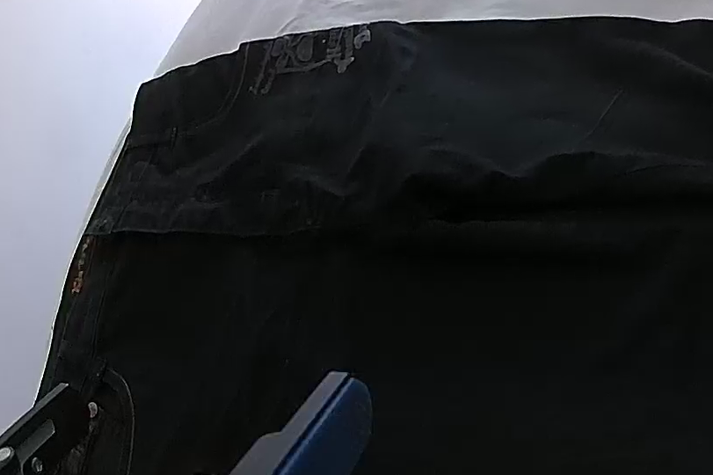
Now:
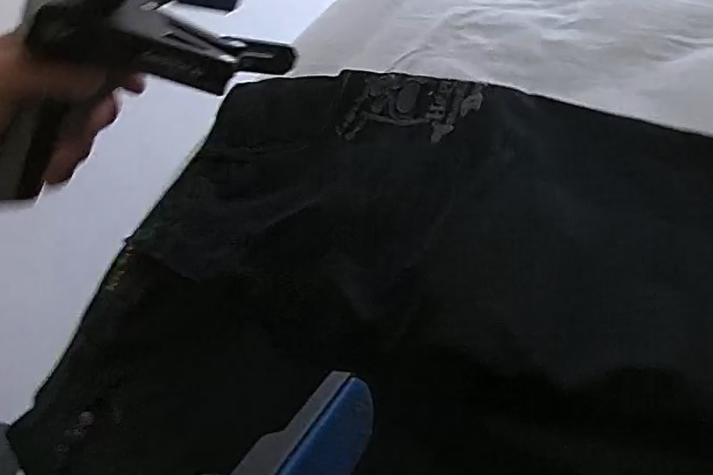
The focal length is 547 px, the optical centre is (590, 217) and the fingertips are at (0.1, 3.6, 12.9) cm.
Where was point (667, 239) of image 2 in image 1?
[548, 89]
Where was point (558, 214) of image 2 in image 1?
[461, 90]
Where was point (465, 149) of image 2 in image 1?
[370, 70]
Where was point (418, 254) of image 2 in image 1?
[362, 147]
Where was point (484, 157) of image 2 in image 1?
[390, 70]
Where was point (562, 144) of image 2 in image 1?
[447, 49]
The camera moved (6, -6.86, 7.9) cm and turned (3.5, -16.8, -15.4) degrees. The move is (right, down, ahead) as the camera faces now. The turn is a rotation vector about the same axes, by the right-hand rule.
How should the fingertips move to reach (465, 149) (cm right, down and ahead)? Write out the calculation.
Same point in image 1: (370, 70)
Lens distortion: too large to triangulate
Depth: about 33.8 cm
Right of the camera: about -7.9 cm
Down from the camera: about -4.3 cm
From the fingertips = (right, down, depth) - fingertips = (-7.9, -4.3, 33.8) - (0.1, 3.6, 12.9) = (-8.0, -7.9, 20.9) cm
Between the fingers? no
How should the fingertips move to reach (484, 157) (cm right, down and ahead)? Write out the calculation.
Same point in image 1: (390, 70)
Lens distortion: too large to triangulate
Depth: about 33.3 cm
Right of the camera: about -6.5 cm
Down from the camera: about -3.8 cm
From the fingertips = (right, down, depth) - fingertips = (-6.5, -3.8, 33.3) - (0.1, 3.6, 12.9) = (-6.6, -7.4, 20.4) cm
Between the fingers? no
